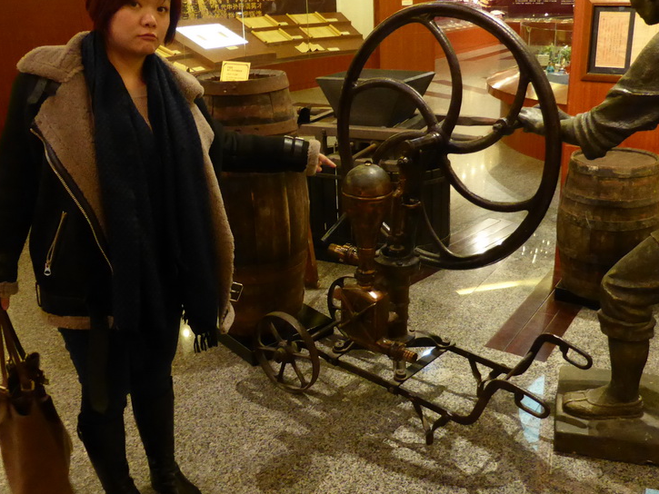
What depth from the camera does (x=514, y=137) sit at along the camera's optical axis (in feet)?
23.0

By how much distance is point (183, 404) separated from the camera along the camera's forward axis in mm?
2871

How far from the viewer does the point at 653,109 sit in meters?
1.97

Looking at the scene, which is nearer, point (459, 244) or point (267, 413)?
point (267, 413)

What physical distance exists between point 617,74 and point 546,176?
1.90 metres

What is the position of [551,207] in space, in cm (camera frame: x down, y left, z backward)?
(-30, -168, -499)

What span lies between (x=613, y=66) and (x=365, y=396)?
227 centimetres

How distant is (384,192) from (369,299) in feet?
1.35

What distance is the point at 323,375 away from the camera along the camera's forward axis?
3029 millimetres

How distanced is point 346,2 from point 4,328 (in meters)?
7.99

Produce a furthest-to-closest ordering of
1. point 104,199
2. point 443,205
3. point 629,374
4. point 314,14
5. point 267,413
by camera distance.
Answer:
point 314,14, point 443,205, point 267,413, point 629,374, point 104,199

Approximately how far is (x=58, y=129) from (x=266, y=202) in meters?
1.34

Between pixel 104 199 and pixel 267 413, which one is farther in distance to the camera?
pixel 267 413

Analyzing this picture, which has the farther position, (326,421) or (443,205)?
(443,205)

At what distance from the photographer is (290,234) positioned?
3070mm

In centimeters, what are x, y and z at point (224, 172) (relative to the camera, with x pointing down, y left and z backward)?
(-30, 42, -277)

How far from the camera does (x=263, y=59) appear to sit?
7947 millimetres

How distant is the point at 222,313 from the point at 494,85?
5397 mm

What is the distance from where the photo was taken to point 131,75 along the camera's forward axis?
1826mm

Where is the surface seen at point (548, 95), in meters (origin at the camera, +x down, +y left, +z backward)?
(-0.45, -0.65, -1.97)

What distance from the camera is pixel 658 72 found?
1.93 m

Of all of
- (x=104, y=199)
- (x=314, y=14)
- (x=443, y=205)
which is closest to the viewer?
(x=104, y=199)

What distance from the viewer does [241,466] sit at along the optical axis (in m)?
2.46
